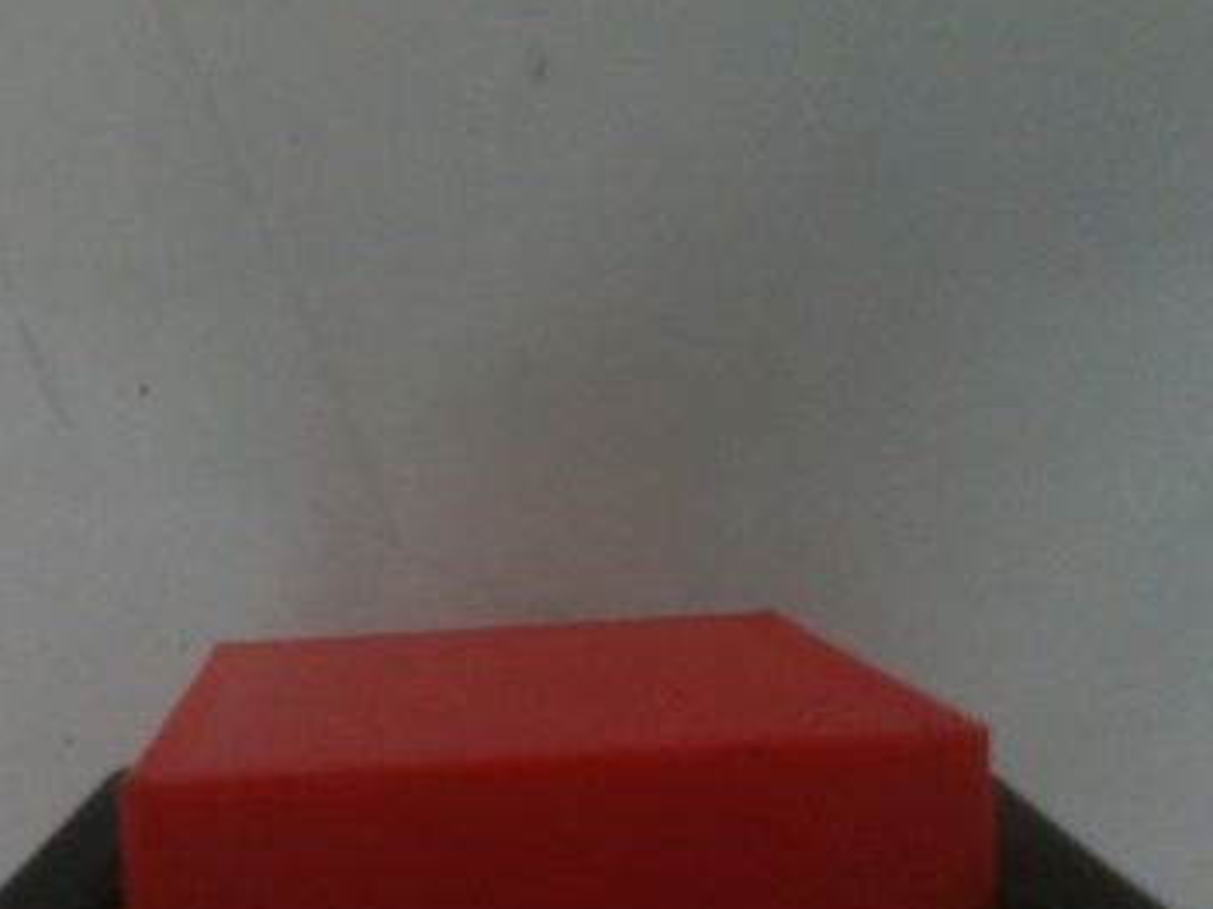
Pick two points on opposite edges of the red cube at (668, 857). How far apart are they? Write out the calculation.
Actual size ~ 5.3 cm
Endpoints: (129, 857), (993, 857)
Size in pixels = 993 - 129 = 864 px
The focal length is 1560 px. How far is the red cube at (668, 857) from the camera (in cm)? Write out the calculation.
Distance from the camera = focal length * actual size / size in pixels = 1560 * 5.3 / 864 = 9.6 cm
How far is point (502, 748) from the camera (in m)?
0.101
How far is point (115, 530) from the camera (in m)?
0.159
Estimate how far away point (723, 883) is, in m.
0.097
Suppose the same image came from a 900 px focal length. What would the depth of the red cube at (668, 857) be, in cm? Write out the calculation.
Distance from the camera = focal length * actual size / size in pixels = 900 * 5.3 / 864 = 5.5 cm
